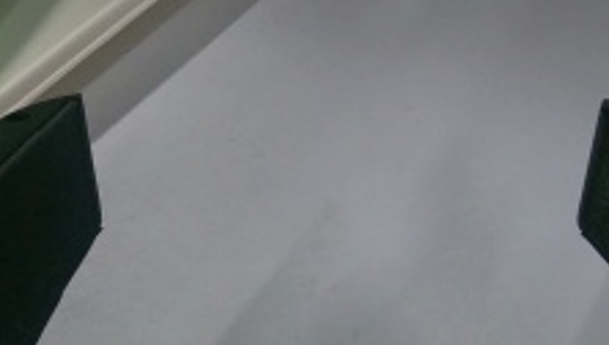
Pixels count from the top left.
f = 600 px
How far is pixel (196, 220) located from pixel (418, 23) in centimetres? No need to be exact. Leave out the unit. 9
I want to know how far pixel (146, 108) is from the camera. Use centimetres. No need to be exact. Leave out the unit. 17
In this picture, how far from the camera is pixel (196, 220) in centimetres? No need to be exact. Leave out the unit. 15
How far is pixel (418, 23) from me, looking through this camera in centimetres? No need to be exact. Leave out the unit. 18
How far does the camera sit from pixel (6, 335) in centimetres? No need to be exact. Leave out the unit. 8
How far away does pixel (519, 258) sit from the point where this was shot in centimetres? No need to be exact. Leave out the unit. 14
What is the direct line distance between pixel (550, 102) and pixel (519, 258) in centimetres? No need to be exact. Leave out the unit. 5
